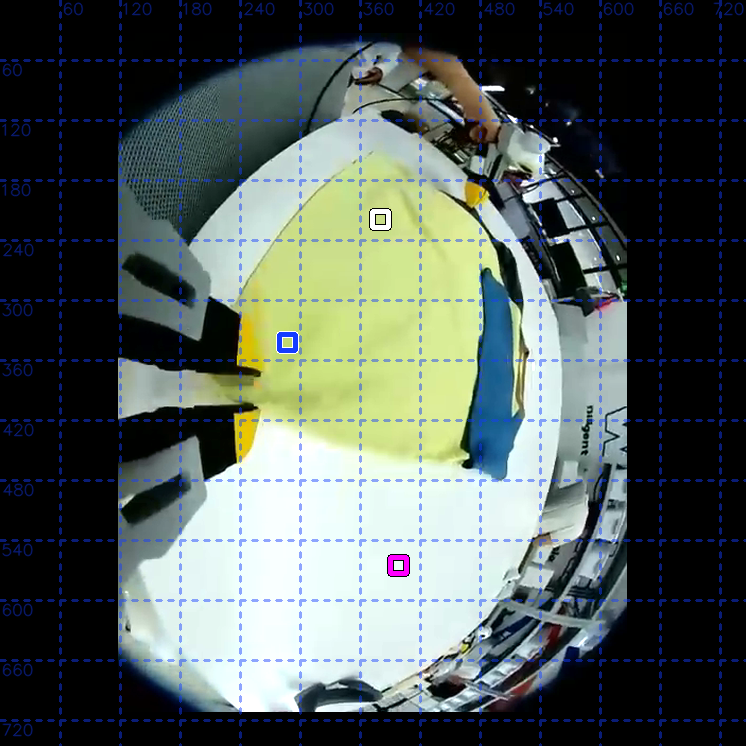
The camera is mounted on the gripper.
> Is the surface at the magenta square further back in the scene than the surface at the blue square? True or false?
true
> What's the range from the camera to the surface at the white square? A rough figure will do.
170 mm
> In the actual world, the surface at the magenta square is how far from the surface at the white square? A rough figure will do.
340 mm
